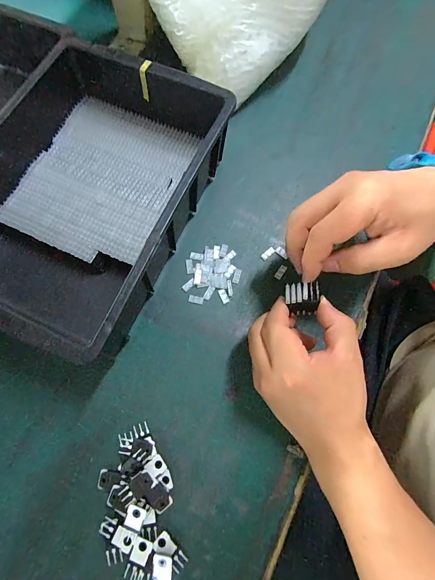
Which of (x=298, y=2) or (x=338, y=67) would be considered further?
(x=338, y=67)

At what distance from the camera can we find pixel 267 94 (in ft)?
1.353

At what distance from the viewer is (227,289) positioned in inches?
12.29

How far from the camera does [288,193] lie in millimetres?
365

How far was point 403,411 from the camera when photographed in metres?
0.337

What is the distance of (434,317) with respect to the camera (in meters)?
0.459

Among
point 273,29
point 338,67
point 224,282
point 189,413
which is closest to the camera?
point 189,413

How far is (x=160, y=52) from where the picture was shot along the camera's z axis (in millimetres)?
445

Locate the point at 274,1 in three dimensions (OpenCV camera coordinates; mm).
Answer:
(57, -314, 334)

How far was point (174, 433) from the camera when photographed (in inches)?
10.46

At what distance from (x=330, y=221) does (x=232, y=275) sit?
0.388 feet

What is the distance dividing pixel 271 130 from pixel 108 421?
408 mm

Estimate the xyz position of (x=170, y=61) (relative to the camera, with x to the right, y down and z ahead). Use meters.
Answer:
(-0.081, -0.358, 0.460)

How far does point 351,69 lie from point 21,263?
20.45 inches

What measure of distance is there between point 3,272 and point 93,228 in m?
0.114

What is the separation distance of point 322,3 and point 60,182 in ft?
1.238

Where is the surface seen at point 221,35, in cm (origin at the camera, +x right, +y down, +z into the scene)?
(-0.1, -29.0, 34.1)

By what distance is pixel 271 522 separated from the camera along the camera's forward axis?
253 mm

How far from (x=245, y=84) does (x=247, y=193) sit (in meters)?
0.133

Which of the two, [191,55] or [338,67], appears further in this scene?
[338,67]

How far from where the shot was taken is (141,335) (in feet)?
0.962

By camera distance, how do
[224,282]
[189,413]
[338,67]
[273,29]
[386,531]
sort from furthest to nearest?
1. [338,67]
2. [273,29]
3. [224,282]
4. [189,413]
5. [386,531]

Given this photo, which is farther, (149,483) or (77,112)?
(77,112)
